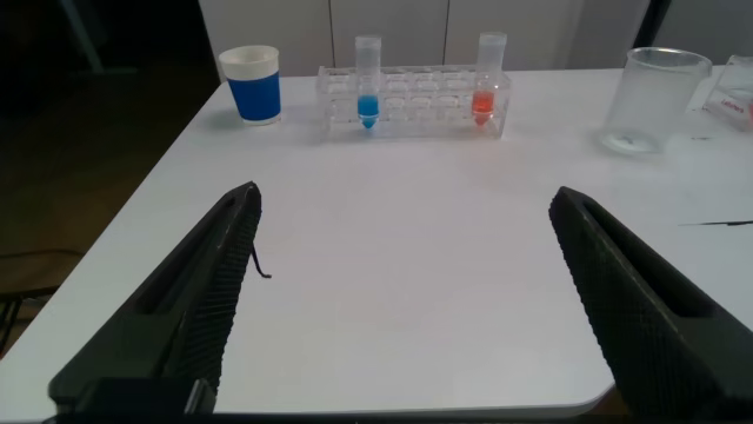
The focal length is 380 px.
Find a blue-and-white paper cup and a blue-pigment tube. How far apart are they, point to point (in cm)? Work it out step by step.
Blue-and-white paper cup: pixel (250, 63), depth: about 47.4 cm
Blue-pigment tube: pixel (367, 41), depth: about 45.6 cm
Gap across the image: about 14.8 cm
Depth gap = 47.4 - 45.6 = 1.8 cm
Total distance = sqrt(gap across the image^2 + depth gap^2) = sqrt(14.8^2 + 1.8^2) = 14.9 cm
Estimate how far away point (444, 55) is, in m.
1.388
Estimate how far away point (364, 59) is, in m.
0.466
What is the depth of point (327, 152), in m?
0.475
